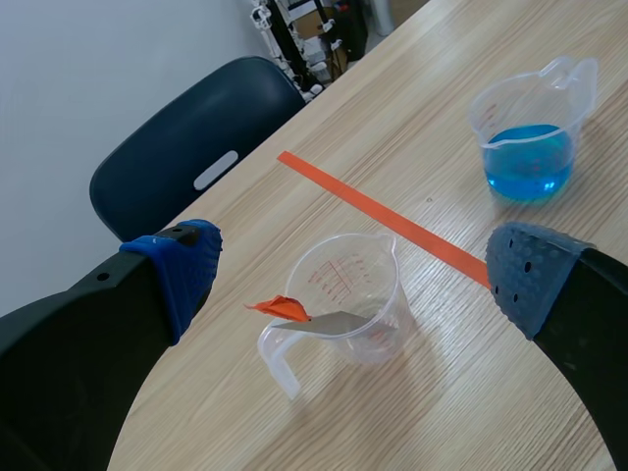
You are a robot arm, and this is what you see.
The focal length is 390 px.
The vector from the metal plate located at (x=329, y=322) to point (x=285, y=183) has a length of 31.9 centimetres.
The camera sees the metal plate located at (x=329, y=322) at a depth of 26.9 centimetres.
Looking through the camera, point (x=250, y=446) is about 33.5 centimetres away.
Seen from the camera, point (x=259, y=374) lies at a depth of 37.6 centimetres.
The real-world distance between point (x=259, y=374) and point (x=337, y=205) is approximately 21.7 centimetres.
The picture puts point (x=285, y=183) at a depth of 55.0 centimetres.
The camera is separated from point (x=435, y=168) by 44.8 centimetres.
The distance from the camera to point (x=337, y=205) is 47.8 centimetres.
